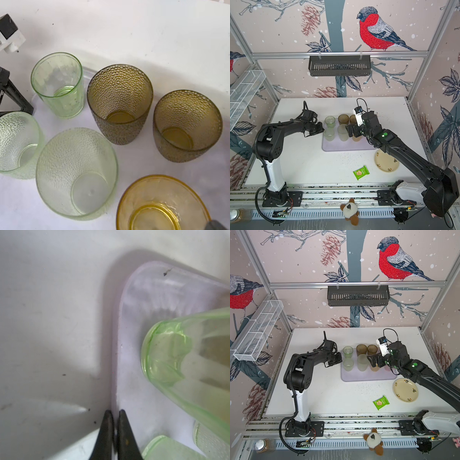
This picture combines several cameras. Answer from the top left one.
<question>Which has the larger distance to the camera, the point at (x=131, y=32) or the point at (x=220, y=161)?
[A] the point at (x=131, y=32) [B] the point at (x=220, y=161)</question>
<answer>[A] the point at (x=131, y=32)</answer>
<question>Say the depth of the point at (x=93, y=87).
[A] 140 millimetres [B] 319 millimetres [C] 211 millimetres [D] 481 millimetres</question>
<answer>[B] 319 millimetres</answer>
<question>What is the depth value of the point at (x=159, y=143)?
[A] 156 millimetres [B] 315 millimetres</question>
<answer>[B] 315 millimetres</answer>
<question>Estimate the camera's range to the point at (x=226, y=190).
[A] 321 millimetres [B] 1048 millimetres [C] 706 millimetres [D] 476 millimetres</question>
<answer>[A] 321 millimetres</answer>
